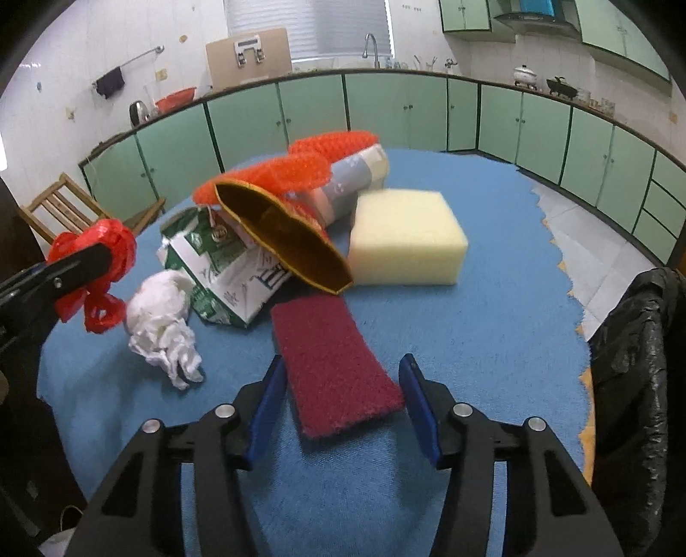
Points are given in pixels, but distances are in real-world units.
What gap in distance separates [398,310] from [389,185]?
203 millimetres

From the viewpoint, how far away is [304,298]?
15.2 cm

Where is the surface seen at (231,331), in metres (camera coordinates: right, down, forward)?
(-0.073, 0.026, 0.159)

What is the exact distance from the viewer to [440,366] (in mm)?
128

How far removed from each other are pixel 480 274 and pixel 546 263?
0.236 feet

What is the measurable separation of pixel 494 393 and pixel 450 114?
7.799 feet

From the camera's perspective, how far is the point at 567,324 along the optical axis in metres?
0.129

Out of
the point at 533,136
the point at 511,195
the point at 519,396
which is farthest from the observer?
the point at 533,136

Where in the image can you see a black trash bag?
[635,364]

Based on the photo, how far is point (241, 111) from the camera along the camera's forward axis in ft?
3.885

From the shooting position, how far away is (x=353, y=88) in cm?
133.8

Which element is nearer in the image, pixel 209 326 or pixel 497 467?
pixel 497 467

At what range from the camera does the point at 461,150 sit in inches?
78.88

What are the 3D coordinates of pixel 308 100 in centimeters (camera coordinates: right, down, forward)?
(-21.4, -117.5, 130.1)

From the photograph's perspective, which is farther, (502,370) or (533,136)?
(533,136)

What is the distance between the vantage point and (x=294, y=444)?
108 millimetres

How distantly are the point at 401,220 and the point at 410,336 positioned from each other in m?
0.077

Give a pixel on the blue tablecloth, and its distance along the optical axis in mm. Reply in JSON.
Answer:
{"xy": [493, 334], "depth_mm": 136}

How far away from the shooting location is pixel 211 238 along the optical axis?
7.52 inches
